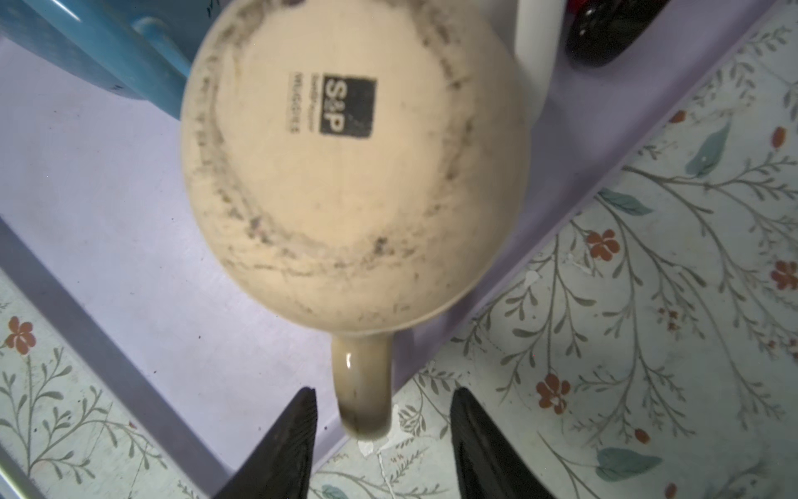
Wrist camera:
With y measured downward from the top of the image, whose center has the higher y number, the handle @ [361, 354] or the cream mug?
The handle.
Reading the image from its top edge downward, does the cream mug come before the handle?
Yes.
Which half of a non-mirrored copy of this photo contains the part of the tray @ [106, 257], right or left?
Left.
